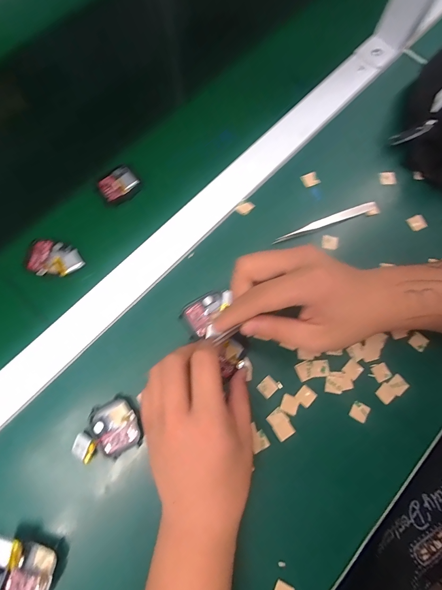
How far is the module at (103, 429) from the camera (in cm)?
26.8
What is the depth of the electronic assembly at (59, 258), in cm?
30.6
